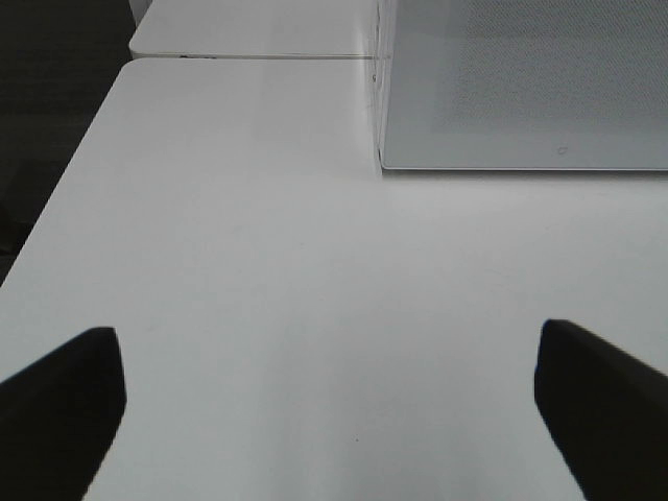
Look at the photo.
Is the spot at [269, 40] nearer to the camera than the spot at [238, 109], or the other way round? The spot at [238, 109]
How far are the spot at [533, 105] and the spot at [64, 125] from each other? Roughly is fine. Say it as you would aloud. One thousand seven hundred fifty-eight millimetres
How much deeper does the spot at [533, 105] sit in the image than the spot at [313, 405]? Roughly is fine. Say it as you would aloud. Eighty-four millimetres
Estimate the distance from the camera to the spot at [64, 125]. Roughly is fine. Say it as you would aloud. One thousand eight hundred millimetres
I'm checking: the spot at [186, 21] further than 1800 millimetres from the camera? No
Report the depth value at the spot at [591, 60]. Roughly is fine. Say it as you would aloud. Four hundred twenty-one millimetres
